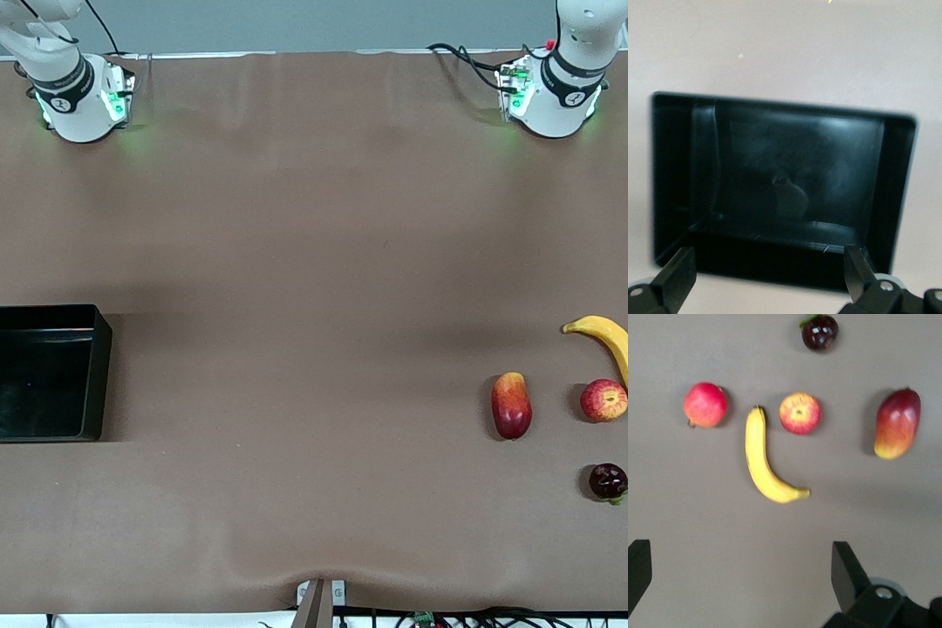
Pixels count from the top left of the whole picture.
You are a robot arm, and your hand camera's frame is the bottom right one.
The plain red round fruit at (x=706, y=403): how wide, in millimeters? 78 mm
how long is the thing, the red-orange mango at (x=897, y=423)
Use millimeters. 119 mm
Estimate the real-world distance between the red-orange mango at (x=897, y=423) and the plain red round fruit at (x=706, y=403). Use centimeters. 31.8 cm
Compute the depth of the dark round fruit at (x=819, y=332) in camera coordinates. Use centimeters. 50.0 cm
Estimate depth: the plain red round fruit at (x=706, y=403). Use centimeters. 52.2 cm
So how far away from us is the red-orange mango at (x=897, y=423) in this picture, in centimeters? 49.6 cm
